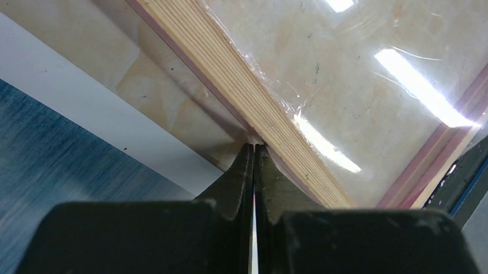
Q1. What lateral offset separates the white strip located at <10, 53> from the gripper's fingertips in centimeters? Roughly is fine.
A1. left: 8

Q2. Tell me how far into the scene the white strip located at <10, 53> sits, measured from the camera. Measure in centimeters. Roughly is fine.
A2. 9

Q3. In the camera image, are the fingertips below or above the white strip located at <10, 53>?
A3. below

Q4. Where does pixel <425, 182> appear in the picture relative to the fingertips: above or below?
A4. below

